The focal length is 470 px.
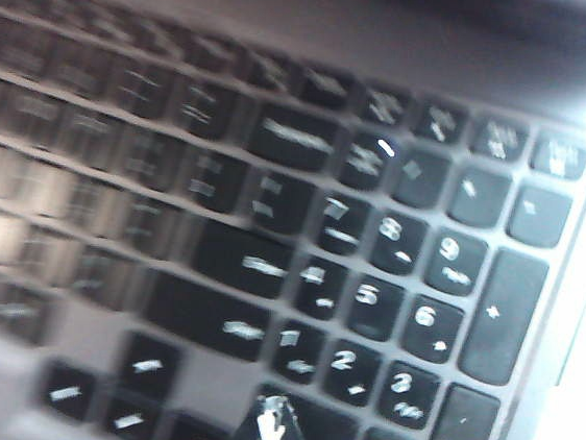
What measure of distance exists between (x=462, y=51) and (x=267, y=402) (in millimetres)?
109

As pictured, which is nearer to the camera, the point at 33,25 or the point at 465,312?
the point at 465,312

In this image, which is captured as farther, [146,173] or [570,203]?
[146,173]

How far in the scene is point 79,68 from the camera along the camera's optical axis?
0.144 m

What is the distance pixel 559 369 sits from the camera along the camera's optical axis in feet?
0.386

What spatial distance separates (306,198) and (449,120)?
1.73 inches

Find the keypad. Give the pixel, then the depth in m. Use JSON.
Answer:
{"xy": [391, 279], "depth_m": 0.127}

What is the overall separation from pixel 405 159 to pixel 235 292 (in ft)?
0.196

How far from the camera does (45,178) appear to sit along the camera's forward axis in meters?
0.145

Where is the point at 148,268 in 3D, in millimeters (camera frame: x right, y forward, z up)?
(-41, 139, -14)

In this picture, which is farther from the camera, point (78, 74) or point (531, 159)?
point (78, 74)

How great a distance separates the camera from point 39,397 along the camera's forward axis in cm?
14.3

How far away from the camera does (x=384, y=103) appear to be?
0.421 ft

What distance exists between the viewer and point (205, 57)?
13.8 centimetres

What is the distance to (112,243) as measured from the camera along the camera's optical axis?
0.141 m

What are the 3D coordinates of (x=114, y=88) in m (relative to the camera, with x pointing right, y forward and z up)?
(-0.053, 0.142, 0.039)

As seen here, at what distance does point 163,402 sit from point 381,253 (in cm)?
7.4

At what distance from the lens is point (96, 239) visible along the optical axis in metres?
0.142
